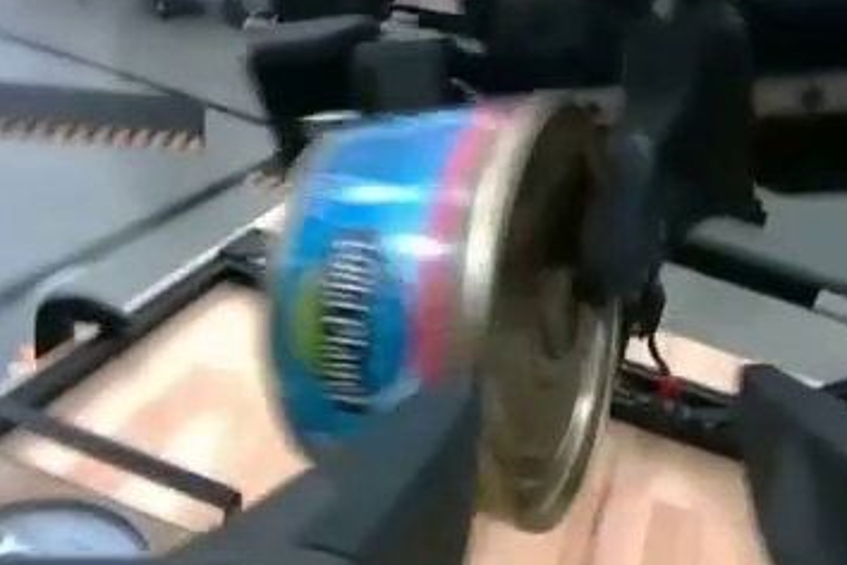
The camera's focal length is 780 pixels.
1. Is the tin @ (415, 302) in line with the gripper's direction of pointing to within 0.71 in? (Y/N)
N.
2. With the tin @ (415, 302) as the reference, is the golden lid @ (546, 374) to its left or right in the image?
Right.
